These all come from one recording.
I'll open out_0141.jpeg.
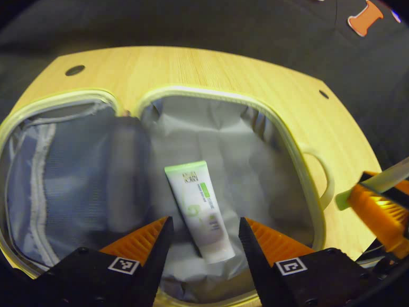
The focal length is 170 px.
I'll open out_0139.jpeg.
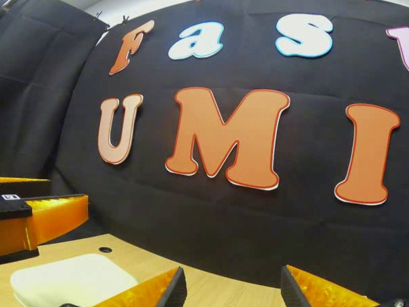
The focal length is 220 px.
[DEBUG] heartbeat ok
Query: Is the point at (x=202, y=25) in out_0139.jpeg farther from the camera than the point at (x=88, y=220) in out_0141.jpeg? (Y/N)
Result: Y
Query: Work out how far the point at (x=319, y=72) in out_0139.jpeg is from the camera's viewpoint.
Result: 0.518 meters
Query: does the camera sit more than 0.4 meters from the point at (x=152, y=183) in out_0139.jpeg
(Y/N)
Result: Y
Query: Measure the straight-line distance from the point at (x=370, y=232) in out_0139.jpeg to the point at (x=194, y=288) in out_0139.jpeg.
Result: 0.545 meters
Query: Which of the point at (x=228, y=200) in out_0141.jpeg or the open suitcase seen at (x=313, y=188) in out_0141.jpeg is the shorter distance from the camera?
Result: the open suitcase seen at (x=313, y=188) in out_0141.jpeg
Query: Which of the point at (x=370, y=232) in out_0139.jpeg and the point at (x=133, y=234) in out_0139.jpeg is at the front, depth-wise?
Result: the point at (x=370, y=232) in out_0139.jpeg
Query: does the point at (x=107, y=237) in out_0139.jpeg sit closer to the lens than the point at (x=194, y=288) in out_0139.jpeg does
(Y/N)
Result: N
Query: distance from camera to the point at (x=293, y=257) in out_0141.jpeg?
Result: 0.071 meters
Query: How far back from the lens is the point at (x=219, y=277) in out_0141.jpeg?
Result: 0.158 meters
